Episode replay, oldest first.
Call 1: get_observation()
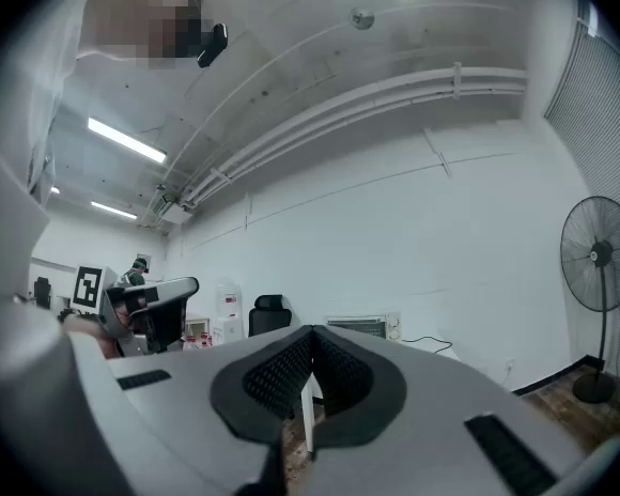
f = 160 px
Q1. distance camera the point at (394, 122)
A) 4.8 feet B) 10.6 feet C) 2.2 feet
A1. A

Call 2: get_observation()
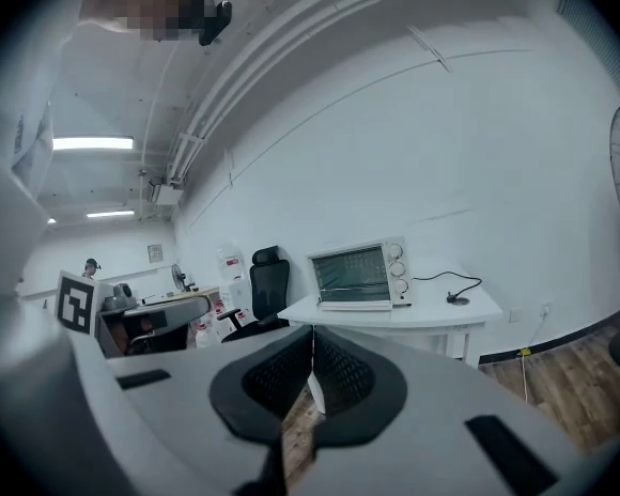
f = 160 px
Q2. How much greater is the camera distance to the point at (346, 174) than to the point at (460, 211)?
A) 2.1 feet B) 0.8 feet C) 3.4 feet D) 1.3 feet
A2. D

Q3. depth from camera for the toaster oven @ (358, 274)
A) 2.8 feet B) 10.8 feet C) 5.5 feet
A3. A

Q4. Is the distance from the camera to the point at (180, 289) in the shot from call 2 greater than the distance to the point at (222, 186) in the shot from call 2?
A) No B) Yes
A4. B

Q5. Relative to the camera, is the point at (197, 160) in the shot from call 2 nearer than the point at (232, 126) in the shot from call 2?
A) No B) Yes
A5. A

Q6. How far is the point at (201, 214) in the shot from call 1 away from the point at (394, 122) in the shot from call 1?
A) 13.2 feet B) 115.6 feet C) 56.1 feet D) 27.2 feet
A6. A

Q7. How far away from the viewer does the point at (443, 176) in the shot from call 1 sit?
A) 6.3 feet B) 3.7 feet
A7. B

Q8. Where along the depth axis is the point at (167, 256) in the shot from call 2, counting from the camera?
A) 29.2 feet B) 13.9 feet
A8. B

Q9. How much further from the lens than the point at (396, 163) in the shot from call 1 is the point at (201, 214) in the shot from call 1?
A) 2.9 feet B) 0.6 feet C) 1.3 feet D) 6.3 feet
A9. D

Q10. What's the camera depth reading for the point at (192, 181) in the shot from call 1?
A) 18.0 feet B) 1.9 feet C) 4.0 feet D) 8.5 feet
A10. D

